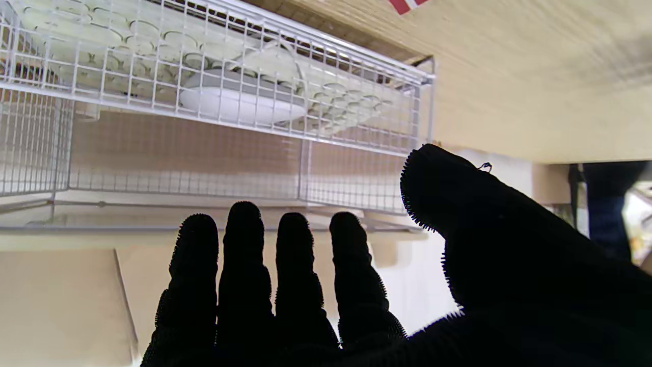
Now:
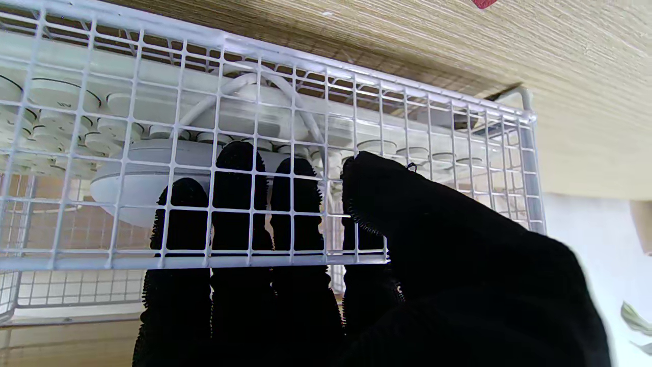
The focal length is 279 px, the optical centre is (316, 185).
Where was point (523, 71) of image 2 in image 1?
[433, 48]
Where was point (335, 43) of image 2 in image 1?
[323, 16]
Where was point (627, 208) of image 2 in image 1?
[529, 169]
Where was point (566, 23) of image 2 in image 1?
[450, 23]
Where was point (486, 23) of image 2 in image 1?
[408, 19]
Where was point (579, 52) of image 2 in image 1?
[462, 41]
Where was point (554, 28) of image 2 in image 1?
[444, 26]
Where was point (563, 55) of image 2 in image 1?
[453, 41]
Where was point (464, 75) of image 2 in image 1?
[399, 46]
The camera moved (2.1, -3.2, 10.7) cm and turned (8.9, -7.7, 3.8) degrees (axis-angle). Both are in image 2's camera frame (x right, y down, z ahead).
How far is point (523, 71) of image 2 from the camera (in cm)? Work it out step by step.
Same point in image 1: (433, 48)
Lens distortion: small
With the camera's turn undone = (433, 48) rotated by (-8.9, 7.7, -3.8) degrees = (462, 83)
Shift in x = 462 - 523 = -61 px
Pixels from centre = 462 - 316 = 146 px
Depth = (focal length · move right - pixels from centre · move ahead) / shift = (279 · 2.1 - 146 · 10.7) / (-61) = (585.9 - 1562.2) / (-61) = -976.3 / (-61) = 16.0 cm
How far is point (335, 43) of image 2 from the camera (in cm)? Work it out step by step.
Same point in image 1: (323, 16)
Lens distortion: small
With the camera's turn undone = (323, 16) rotated by (-8.9, 7.7, -3.8) degrees = (350, 68)
Shift in y = 68 - 43 = 25 px
Pixels from centre = 68 - 185 = -117 px
Depth = (focal length · move down - pixels from centre · move ahead) / shift = (279 · (-3.2) - (-117) · 10.7) / 25 = (-892.8 - (-1251.9)) / 25 = 359.1 / 25 = 14.4 cm
